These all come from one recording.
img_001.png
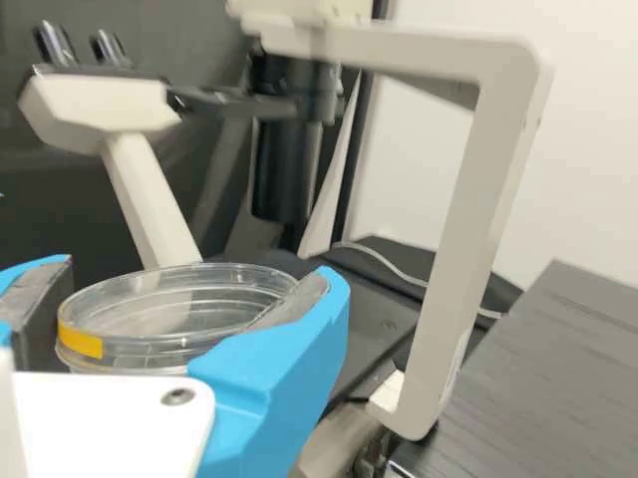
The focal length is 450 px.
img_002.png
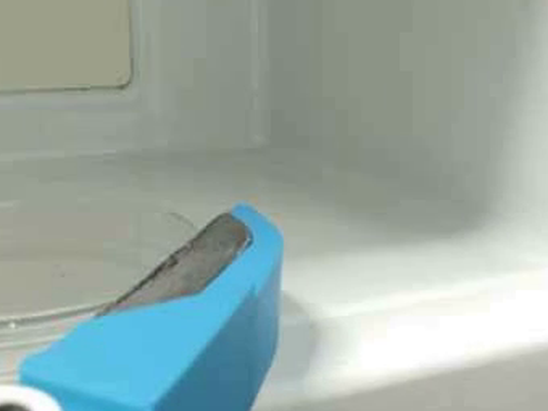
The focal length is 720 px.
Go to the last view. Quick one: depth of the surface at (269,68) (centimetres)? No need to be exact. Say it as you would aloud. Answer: Thirty-six centimetres.
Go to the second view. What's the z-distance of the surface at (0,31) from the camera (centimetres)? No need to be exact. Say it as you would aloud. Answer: Thirty-three centimetres.
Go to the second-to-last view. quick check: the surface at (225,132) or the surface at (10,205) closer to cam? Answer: The surface at (10,205).
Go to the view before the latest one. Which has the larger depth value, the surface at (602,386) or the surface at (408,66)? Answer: The surface at (602,386).
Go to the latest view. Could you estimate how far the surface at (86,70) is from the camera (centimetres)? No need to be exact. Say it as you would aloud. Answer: Thirty-four centimetres.
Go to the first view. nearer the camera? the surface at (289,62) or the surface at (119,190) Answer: The surface at (289,62).
